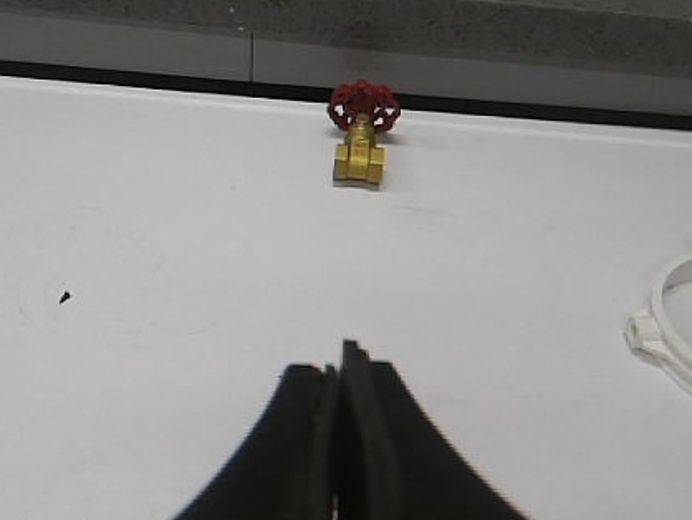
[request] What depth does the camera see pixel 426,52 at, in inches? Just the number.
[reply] 23.7
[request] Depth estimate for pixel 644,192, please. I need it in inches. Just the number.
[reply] 22.7
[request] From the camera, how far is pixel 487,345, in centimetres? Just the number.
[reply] 45.7
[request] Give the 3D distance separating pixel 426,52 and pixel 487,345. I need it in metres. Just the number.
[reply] 0.250
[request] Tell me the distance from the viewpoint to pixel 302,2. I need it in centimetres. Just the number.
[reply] 57.5
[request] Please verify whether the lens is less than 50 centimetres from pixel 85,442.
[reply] yes
